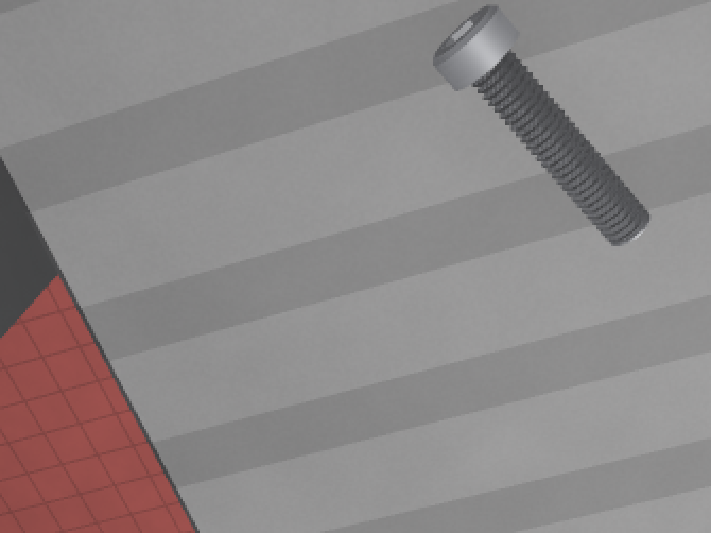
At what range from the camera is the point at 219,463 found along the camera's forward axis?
6.61 inches

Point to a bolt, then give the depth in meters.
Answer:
(538,122), 0.127 meters

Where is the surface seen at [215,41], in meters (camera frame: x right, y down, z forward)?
(-0.021, -0.034, 0.135)

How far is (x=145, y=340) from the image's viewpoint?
15.8 centimetres

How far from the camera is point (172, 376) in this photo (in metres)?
0.16

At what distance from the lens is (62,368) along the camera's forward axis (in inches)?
42.54

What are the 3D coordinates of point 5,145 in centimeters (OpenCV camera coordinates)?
(-5.6, -1.9, 14.4)

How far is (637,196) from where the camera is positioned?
14.1 centimetres

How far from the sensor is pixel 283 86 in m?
0.14

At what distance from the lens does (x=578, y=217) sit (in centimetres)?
14.3

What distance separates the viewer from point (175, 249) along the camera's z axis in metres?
0.15
